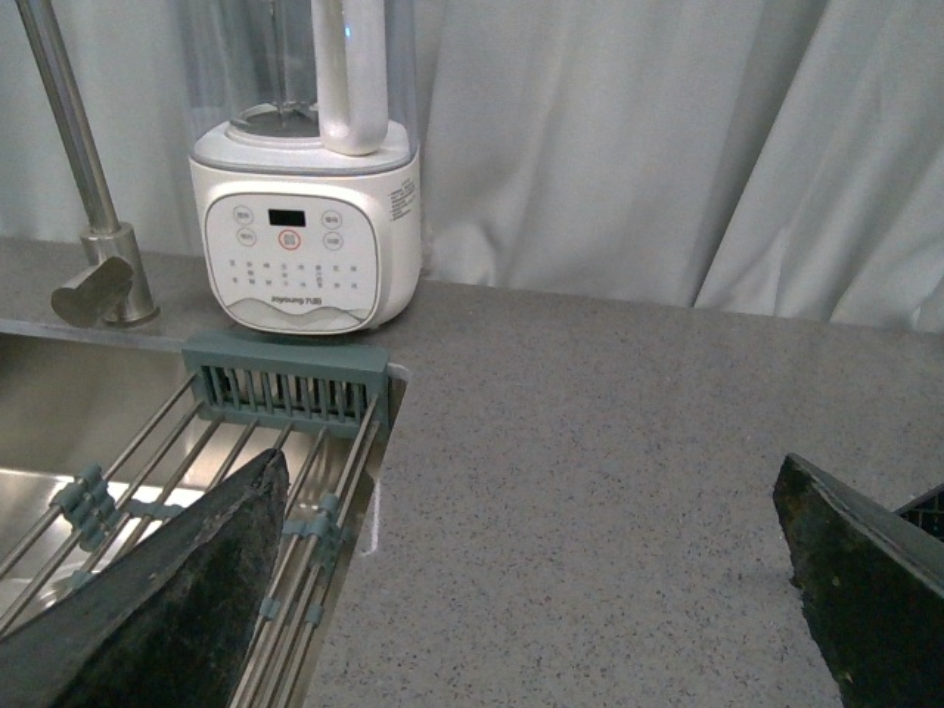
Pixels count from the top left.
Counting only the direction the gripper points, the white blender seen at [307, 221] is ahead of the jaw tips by 398 mm.
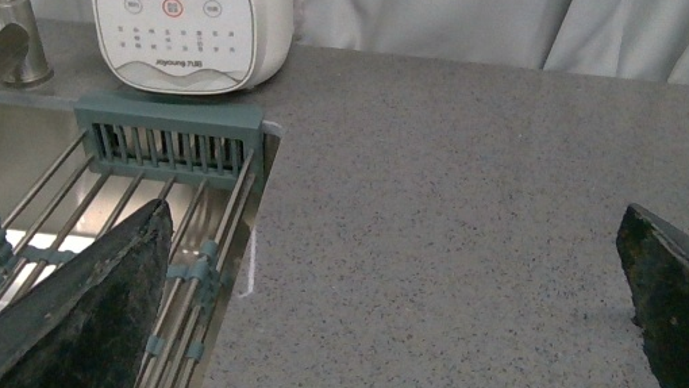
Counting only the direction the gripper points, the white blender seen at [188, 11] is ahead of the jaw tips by 399 mm.
